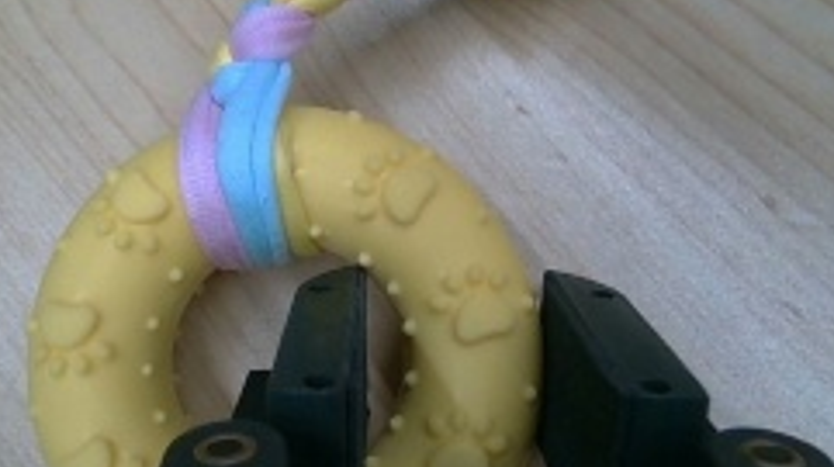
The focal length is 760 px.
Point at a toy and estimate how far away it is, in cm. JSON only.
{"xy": [278, 181], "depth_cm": 8.9}
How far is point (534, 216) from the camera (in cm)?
11.6
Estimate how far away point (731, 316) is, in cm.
11.3
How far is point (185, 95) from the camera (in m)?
0.123
